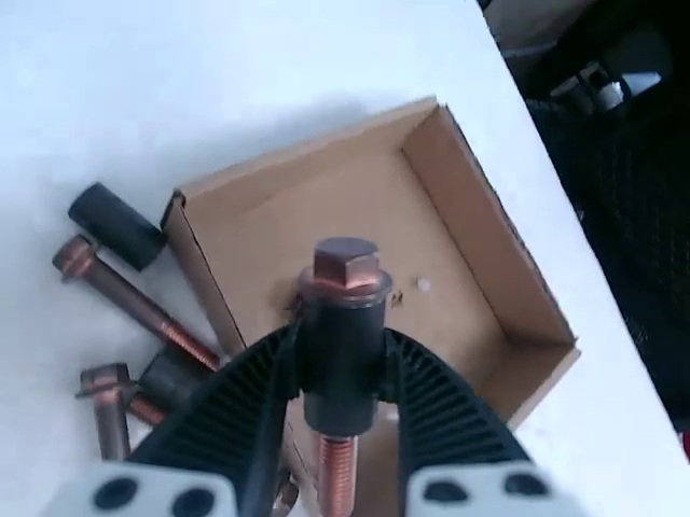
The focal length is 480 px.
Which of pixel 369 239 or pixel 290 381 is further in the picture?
pixel 369 239

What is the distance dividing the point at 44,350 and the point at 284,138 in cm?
15.5

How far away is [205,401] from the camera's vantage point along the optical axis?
3.86 inches

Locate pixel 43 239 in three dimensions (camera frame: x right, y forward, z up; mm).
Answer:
(-124, 193, 8)

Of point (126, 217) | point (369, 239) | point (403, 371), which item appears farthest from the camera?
point (369, 239)

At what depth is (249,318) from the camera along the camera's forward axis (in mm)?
229

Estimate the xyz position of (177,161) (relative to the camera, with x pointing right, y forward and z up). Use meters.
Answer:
(-0.086, 0.233, 0.047)

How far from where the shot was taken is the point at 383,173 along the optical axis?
30.1 centimetres

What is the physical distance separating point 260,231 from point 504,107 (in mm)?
257

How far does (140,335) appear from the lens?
20.2 cm

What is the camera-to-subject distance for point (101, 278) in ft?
0.627

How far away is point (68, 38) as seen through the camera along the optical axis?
0.723 ft

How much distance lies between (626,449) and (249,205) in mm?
325

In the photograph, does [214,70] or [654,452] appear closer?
[214,70]

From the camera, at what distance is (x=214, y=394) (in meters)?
0.100

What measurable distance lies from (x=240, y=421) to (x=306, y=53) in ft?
0.850

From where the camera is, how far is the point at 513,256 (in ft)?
0.897
